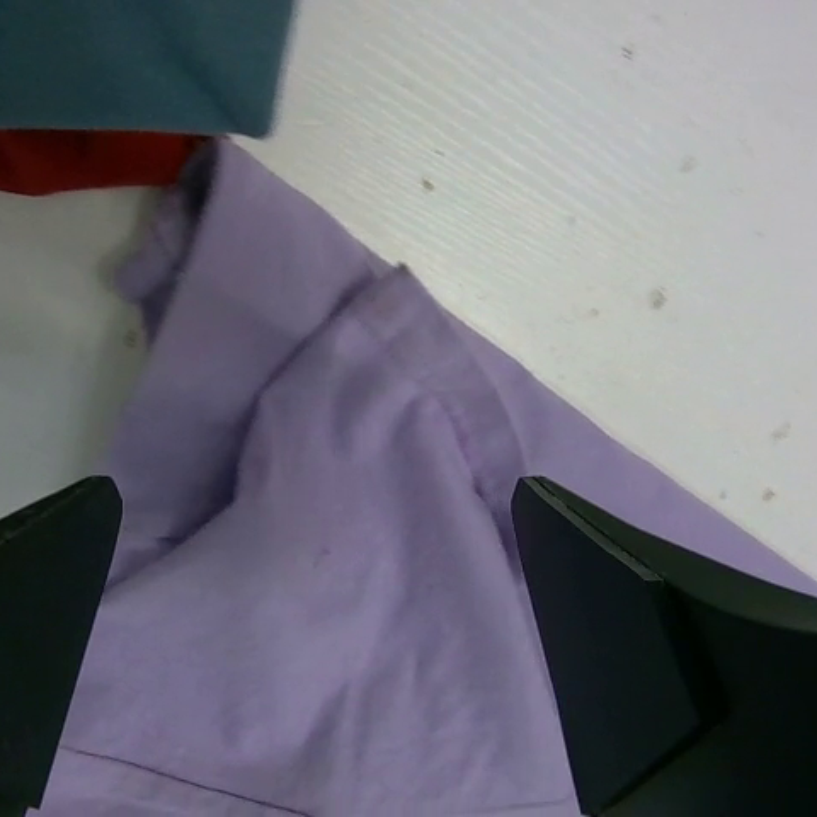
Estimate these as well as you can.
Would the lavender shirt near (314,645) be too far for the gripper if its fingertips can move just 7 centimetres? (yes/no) yes
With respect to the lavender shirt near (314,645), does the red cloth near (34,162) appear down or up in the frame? up
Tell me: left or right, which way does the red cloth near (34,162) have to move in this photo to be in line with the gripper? right
